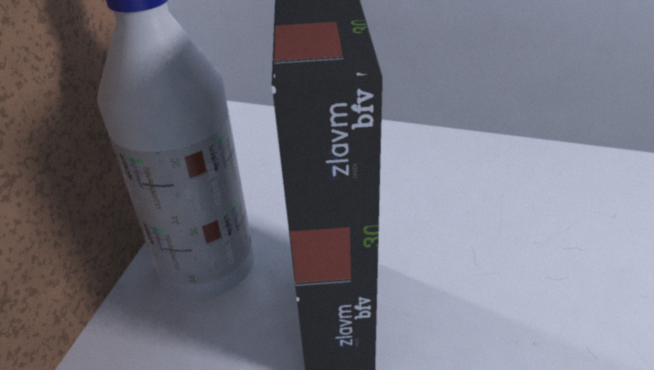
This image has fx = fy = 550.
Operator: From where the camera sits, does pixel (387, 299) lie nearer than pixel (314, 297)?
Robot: Nope
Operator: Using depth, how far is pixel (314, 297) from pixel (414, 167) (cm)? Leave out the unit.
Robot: 22.4
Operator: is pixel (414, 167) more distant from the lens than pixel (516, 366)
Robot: Yep
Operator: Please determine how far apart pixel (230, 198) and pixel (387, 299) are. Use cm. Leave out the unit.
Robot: 12.1
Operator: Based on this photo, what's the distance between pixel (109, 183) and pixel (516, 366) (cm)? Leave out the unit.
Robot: 27.5
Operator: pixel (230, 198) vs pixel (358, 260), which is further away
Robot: pixel (230, 198)
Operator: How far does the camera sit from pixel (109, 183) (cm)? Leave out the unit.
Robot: 35.7
